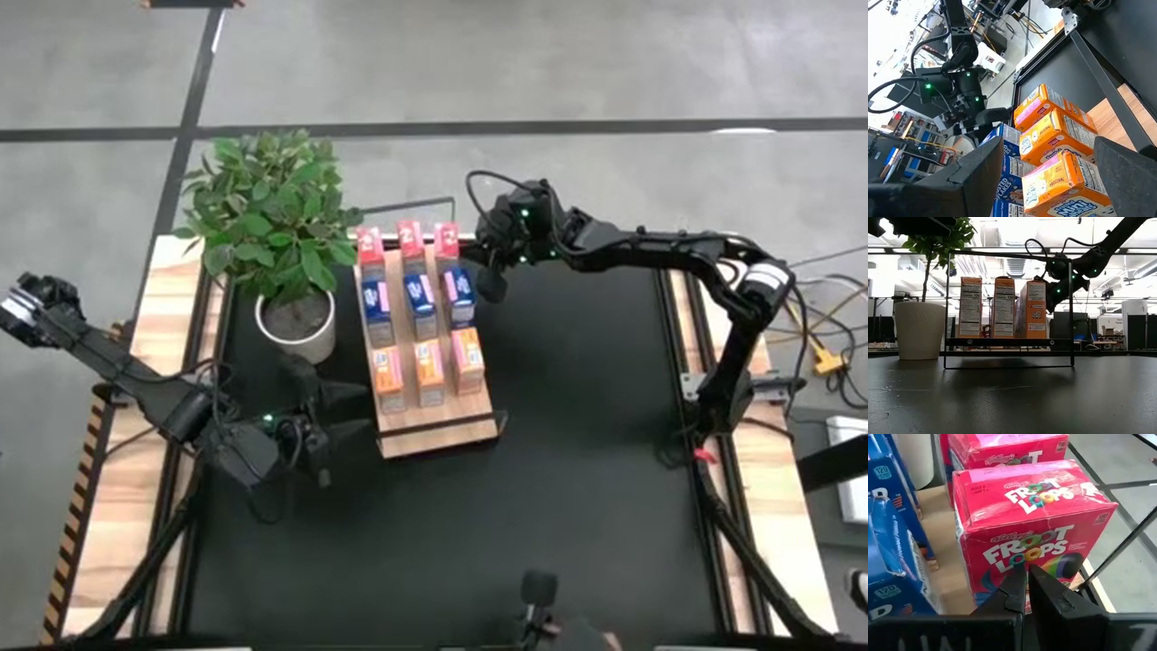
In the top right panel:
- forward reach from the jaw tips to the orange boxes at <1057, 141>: 11 cm.
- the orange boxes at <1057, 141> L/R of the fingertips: Right.
